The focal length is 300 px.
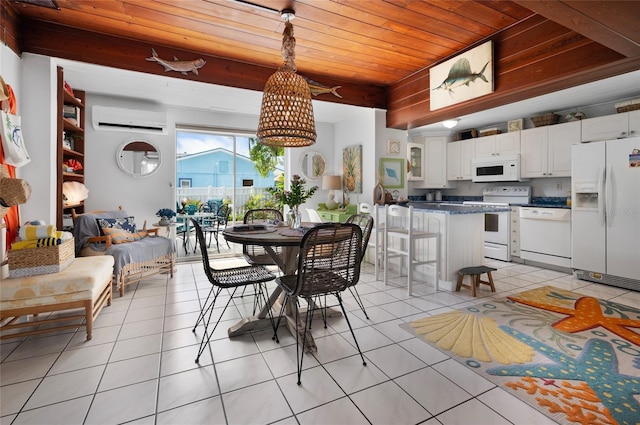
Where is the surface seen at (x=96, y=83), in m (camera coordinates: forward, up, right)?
(3.72, 1.60, -2.77)

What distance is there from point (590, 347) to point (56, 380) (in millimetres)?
3489

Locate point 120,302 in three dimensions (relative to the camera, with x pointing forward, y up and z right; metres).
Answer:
(3.05, -0.91, -2.02)

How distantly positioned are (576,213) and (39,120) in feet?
19.9

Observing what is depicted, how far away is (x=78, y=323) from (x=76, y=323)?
0.02 m

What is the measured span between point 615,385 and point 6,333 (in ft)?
13.8

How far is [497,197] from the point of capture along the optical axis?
18.1 ft

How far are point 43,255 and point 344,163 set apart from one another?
4.20 meters

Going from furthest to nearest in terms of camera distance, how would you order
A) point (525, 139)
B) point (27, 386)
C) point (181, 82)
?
point (525, 139) > point (181, 82) > point (27, 386)

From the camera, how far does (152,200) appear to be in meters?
4.54

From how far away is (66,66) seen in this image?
3104mm

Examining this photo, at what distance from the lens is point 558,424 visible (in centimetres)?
143

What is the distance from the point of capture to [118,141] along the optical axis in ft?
14.2

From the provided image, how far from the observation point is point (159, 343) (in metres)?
2.22

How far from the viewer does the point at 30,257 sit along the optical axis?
2186mm

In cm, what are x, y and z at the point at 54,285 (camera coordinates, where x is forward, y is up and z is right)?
(214, -52, -189)

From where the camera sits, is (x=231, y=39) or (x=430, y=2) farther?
(x=231, y=39)

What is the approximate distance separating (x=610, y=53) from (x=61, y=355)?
182 inches

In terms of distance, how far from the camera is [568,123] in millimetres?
4367

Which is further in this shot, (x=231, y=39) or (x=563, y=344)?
(x=231, y=39)

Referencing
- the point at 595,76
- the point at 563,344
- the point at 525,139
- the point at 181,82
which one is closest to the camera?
the point at 563,344

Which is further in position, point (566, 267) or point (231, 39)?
point (566, 267)

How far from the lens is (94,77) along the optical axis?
138 inches
